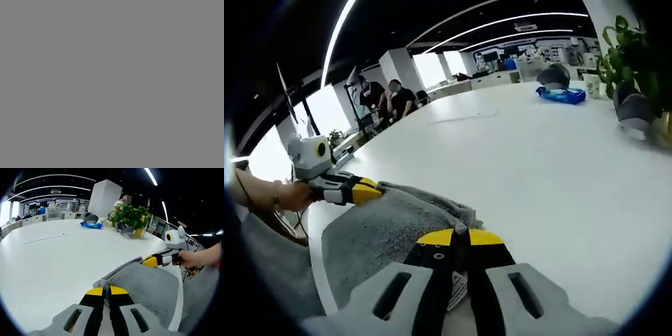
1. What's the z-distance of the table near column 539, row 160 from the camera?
183 mm
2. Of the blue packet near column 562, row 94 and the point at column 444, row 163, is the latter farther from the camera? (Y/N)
N
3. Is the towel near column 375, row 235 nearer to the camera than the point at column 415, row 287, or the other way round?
The point at column 415, row 287
